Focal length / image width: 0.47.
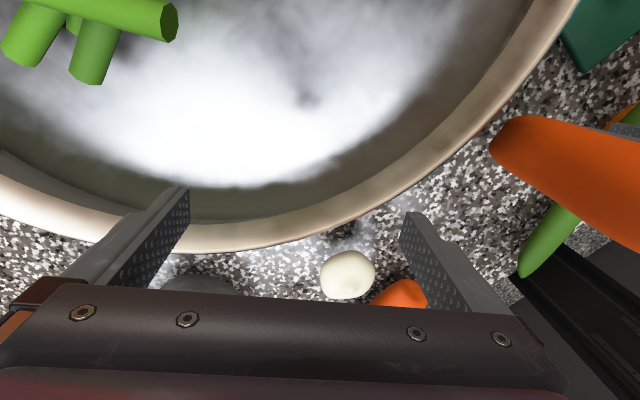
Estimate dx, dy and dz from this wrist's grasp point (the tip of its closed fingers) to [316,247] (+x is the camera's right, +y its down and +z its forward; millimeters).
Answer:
(7, 45, 188)

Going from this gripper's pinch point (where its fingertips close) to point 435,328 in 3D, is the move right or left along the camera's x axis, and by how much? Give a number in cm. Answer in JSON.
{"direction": "right", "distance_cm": 3.8}

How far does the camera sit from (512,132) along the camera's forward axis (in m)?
0.234

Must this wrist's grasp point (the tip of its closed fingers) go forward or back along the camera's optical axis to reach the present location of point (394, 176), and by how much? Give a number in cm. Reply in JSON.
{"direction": "forward", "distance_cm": 7.0}

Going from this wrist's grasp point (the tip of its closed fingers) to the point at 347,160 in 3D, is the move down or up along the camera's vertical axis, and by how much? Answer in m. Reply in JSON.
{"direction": "up", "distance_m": 0.047}

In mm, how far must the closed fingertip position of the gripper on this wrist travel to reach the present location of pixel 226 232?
109

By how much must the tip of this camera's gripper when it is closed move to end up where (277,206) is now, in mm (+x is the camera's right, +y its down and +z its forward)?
(-33, -2, 153)

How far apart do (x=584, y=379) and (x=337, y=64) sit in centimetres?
149.3

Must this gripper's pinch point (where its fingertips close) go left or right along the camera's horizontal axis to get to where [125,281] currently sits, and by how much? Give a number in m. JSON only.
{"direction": "left", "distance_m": 0.051}

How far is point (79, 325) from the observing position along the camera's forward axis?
6.1 cm

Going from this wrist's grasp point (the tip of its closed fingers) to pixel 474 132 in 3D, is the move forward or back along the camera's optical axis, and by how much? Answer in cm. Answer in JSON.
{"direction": "forward", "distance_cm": 4.7}

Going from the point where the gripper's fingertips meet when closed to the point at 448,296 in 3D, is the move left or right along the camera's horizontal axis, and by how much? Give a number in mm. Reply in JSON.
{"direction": "right", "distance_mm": 58}

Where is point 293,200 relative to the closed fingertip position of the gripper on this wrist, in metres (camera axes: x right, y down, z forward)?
(-0.016, -0.008, 0.151)

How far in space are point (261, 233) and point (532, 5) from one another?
0.241m

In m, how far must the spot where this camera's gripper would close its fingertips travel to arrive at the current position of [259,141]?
0.146

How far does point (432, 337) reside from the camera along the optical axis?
7.0cm

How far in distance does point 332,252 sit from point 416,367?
29.4 cm

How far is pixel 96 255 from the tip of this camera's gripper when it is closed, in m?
0.089

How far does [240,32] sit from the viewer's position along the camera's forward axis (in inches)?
9.82

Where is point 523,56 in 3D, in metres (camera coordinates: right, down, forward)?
(0.130, -0.092, 0.199)
